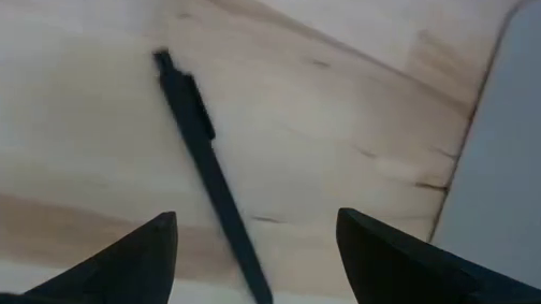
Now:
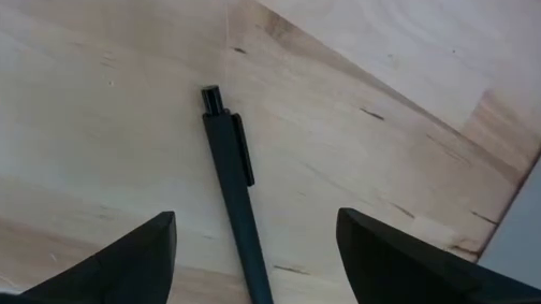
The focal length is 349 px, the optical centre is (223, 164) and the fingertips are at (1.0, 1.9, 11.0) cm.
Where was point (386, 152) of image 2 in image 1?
[337, 96]
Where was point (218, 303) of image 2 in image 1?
[202, 259]
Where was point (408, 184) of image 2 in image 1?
[364, 127]
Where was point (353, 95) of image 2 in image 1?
[296, 46]
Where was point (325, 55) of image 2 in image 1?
[264, 13]
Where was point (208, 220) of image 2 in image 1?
[179, 177]
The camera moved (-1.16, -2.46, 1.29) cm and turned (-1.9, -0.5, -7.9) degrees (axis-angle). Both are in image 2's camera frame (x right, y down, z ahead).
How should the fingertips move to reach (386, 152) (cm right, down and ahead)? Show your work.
In image 1: (337, 96)
Lens distortion: small
Without the rotation = (337, 96) rotated by (1.9, 0.5, 7.9) degrees = (350, 100)
Disparity in y = 100 − 152 = -52 px
Pixels from centre = 100 − 164 = -64 px
Depth = (focal length × move down − pixels from centre × move ahead) / disparity = (349 × (-2.46) − (-64) × 1.29) / (-52) = (-858.54 − (-82.56)) / (-52) = -775.98 / (-52) = 14.9 cm
Right of the camera = (x − centre x) × depth / focal length = (386 − 223) × 14.9 / 349 = 7.0 cm
Down from the camera = (y − centre y) × depth / focal length = (152 − 164) × 14.9 / 349 = -0.5 cm
From the fingertips = (right, down, depth) − fingertips = (7.0, -0.5, 14.9) − (1.0, 1.9, 11.0) = (6.0, -2.4, 3.9) cm
Is that point where the fingertips would close? no
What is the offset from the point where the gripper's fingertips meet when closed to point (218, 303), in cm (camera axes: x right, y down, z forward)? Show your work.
In image 1: (202, 259)
Lens distortion: small
Without the rotation = (202, 259) rotated by (1.9, 0.5, 7.9) degrees = (193, 243)
Disparity in y = 243 − 303 = -60 px
Pixels from centre = 243 − 164 = 79 px
Depth = (focal length × move down − pixels from centre × move ahead) / disparity = (349 × (-2.46) − 79 × 1.29) / (-60) = (-858.54 − 101.91) / (-60) = -960.45 / (-60) = 16.0 cm
Right of the camera = (x − centre x) × depth / focal length = (218 − 223) × 16.0 / 349 = -0.2 cm
Down from the camera = (y − centre y) × depth / focal length = (303 − 164) × 16.0 / 349 = 6.4 cm
From the fingertips = (right, down, depth) − fingertips = (-0.2, 6.4, 16.0) − (1.0, 1.9, 11.0) = (-1.2, 4.5, 5.0) cm
Is that point where the fingertips would close? no
